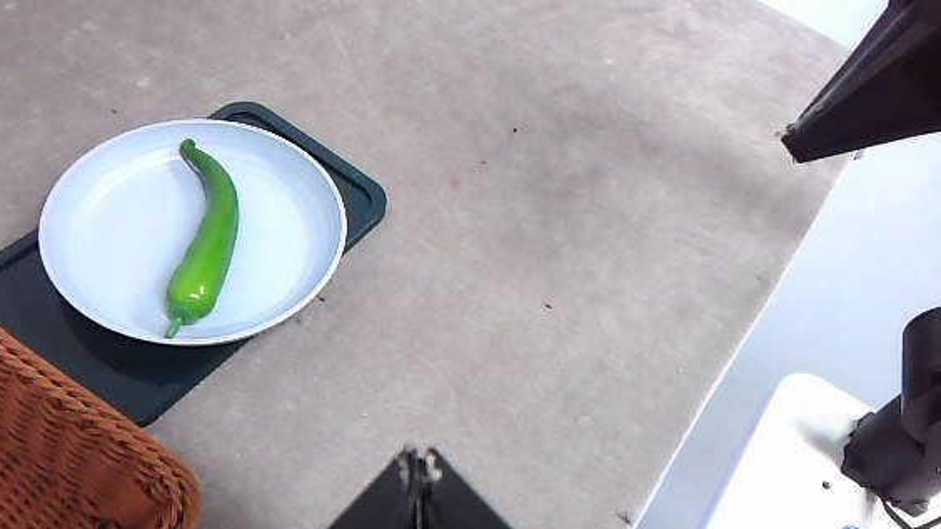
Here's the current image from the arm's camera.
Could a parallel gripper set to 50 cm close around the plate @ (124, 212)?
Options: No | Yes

Yes

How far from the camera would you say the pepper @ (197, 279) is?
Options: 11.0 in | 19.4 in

19.4 in

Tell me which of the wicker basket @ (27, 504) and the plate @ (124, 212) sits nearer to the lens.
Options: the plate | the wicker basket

the wicker basket

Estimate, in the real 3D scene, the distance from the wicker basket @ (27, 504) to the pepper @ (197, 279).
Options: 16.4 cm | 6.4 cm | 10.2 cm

16.4 cm

